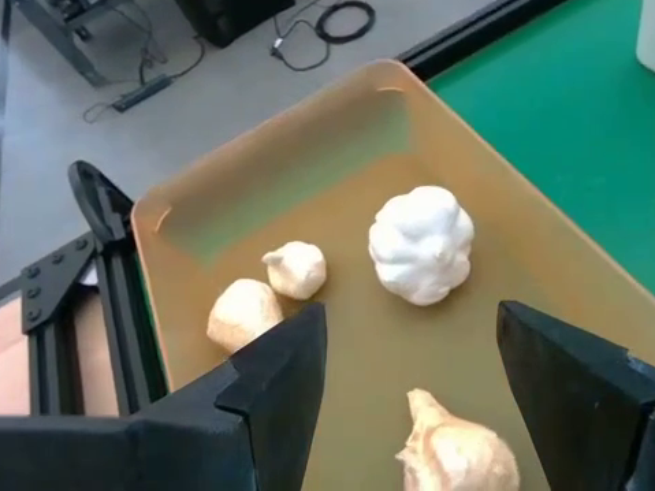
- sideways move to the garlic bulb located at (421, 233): 0.6 inches right
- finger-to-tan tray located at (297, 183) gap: 8.5 inches
